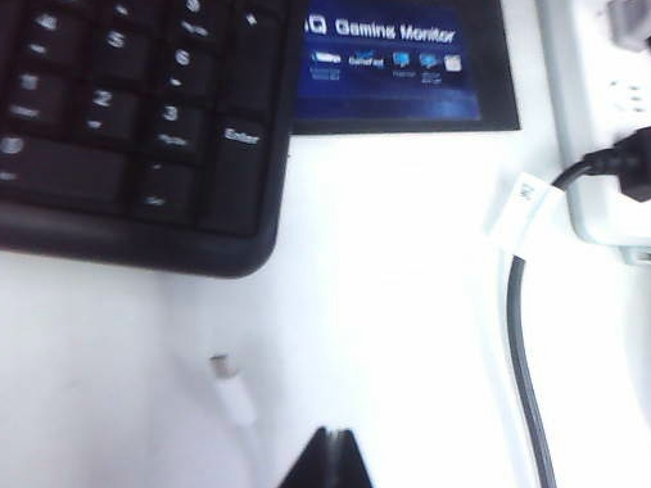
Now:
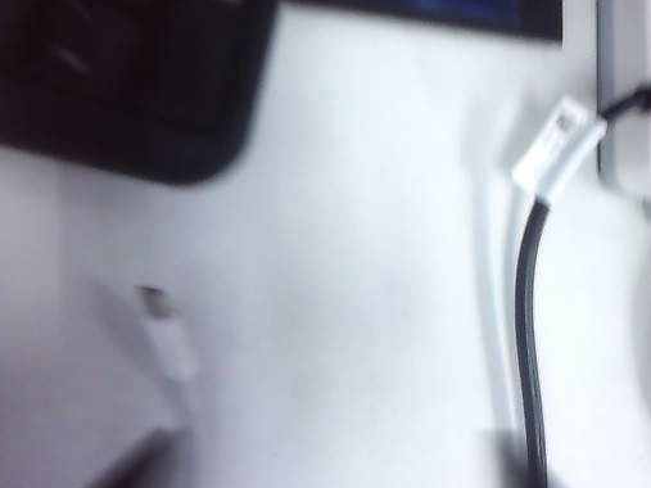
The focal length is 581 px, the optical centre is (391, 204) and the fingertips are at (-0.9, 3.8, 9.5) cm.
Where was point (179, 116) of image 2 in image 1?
[228, 227]
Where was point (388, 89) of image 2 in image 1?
[380, 183]
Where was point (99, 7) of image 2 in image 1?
[167, 162]
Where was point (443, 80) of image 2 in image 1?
[425, 169]
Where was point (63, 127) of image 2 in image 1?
[151, 246]
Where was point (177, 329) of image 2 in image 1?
[239, 385]
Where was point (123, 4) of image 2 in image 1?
[182, 157]
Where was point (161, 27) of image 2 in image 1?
[209, 169]
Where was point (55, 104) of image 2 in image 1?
[145, 231]
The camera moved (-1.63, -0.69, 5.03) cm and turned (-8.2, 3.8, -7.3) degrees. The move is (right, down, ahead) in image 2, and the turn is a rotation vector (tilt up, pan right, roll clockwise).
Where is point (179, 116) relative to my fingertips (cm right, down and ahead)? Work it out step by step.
In image 1: (228, 227)
Lens distortion: small
Corrected for the turn = (228, 227) rotated by (8.2, -3.8, 7.3) degrees = (188, 119)
Shift in x = 188 − 179 = 9 px, too small to triangulate
Depth ≈ 12.5 cm
Right of the camera = (x − centre x) × depth / focal length = (179 − 391) × 12.5 / 581 = -4.6 cm
Down from the camera = (y − centre y) × depth / focal length = (116 − 204) × 12.5 / 581 = -1.9 cm
From the fingertips = (right, down, depth) − fingertips = (-4.6, -1.9, 12.5) − (-0.9, 3.8, 9.5) = (-3.7, -5.7, 3.0) cm
Between the fingers? no
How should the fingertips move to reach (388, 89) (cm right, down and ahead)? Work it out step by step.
In image 1: (380, 183)
Lens distortion: small
Corrected for the turn = (380, 183) rotated by (8.2, -3.8, 7.3) degrees = (349, 95)
Shift in x = 349 − 388 = -39 px
Pixels from centre = 349 − 391 = -42 px
Depth = (focal length × move right − pixels from centre × move ahead) / shift = (581 × (-1.63) − (-42) × 5.03) / (-39) = (-947.03 − (-211.26)) / (-39) = -735.77 / (-39) = 18.9 cm
Right of the camera = (x − centre x) × depth / focal length = (388 − 391) × 18.9 / 581 = -0.1 cm
Down from the camera = (y − centre y) × depth / focal length = (89 − 204) × 18.9 / 581 = -3.7 cm
From the fingertips = (right, down, depth) − fingertips = (-0.1, -3.7, 18.9) − (-0.9, 3.8, 9.5) = (0.8, -7.5, 9.4) cm
Between the fingers? no
